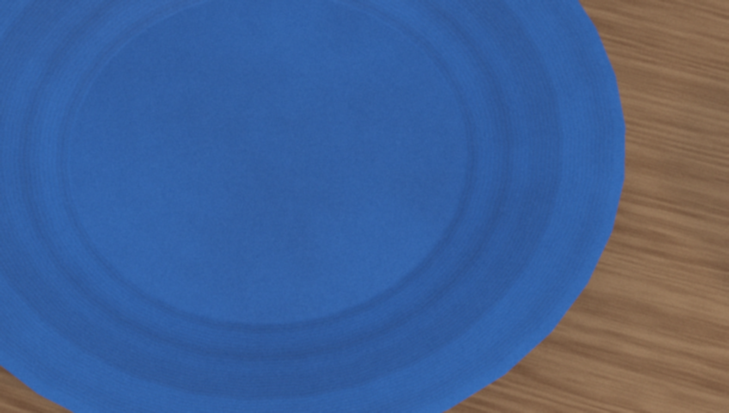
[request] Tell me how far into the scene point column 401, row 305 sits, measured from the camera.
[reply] The z-distance from the camera to point column 401, row 305 is 348 mm.
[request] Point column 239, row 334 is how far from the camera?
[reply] The distance between the lens and point column 239, row 334 is 343 mm.
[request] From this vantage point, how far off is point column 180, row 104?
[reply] The camera sees point column 180, row 104 at a depth of 382 mm.
